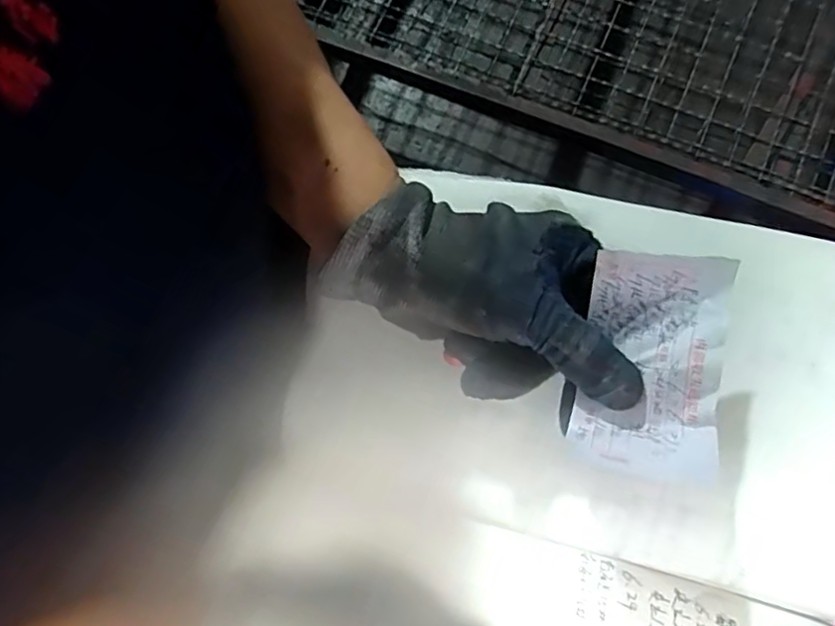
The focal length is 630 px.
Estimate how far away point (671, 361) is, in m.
0.259
